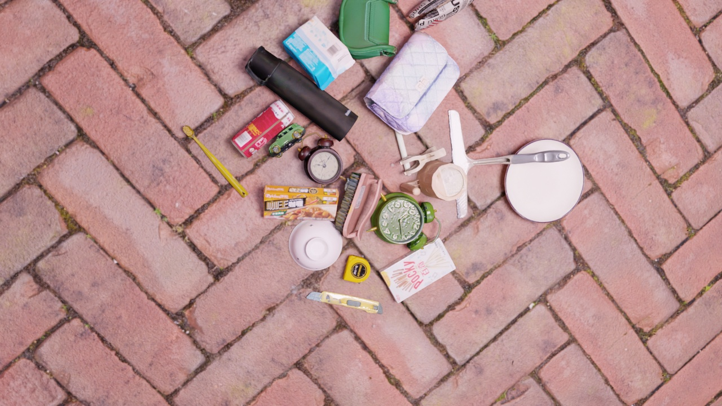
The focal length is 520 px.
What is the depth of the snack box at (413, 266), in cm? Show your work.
Opposite edges: (388, 288), (448, 252)
Real span across the line of sight: about 15.7 cm
Span in pixels = sqrt((448 - 388)^2 + (288 - 252)^2) = 70 px
Distance = focal length * real span / span in pixels = 520 * 15.7 / 70 = 116.6 cm
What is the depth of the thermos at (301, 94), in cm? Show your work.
Opposite edges: (250, 57), (350, 129)
Real span across the line of sight: about 25.2 cm
Span in pixels = sqrt((350 - 250)^2 + (129 - 57)^2) = 123 px
Distance = focal length * real span / span in pixels = 520 * 25.2 / 123 = 106.5 cm
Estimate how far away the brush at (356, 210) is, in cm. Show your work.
Opposite edges: (367, 173), (348, 238)
Real span across the line of sight: about 14.4 cm
Span in pixels = sqrt((367 - 348)^2 + (238 - 173)^2) = 68 px
Distance = focal length * real span / span in pixels = 520 * 14.4 / 68 = 110.1 cm
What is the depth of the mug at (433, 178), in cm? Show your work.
Opposite edges: (402, 183), (462, 194)
Real span across the line of sight: about 13.2 cm
Span in pixels = sqrt((462 - 402)^2 + (194 - 183)^2) = 61 px
Distance = focal length * real span / span in pixels = 520 * 13.2 / 61 = 112.5 cm
